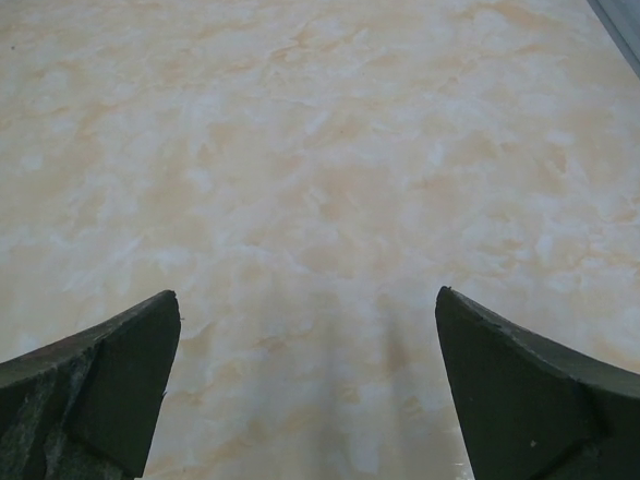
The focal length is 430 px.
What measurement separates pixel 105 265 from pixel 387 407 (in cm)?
17.9

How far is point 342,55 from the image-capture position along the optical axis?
0.324 meters

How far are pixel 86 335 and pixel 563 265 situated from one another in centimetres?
22.0

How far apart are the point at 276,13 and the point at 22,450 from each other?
0.369 m

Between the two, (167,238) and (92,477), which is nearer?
(92,477)

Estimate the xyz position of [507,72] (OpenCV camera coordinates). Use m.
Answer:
(0.131, -0.117, 0.296)

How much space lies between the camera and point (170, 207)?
0.268 m

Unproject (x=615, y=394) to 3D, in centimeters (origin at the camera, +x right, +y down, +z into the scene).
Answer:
(4.6, 2.4, 6.6)

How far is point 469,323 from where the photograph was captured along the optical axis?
0.120m

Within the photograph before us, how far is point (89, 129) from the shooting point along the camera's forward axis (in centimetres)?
31.2

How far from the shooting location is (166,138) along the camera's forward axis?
0.299 metres

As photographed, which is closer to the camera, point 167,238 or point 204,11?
point 167,238

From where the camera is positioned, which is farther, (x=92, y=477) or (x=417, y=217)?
(x=417, y=217)

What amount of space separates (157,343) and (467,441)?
9.4cm

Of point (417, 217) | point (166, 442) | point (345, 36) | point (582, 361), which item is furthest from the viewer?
point (345, 36)

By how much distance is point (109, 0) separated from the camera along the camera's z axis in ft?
1.310

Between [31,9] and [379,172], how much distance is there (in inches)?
15.27

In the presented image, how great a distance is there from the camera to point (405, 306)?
0.220 meters

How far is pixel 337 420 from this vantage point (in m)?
0.196

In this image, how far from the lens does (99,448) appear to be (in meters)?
0.092

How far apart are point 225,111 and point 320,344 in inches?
7.22

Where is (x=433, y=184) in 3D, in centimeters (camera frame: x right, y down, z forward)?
(6.8, -3.3, 25.6)

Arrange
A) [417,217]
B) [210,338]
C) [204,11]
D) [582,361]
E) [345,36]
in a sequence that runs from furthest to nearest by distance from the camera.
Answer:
[204,11]
[345,36]
[417,217]
[210,338]
[582,361]
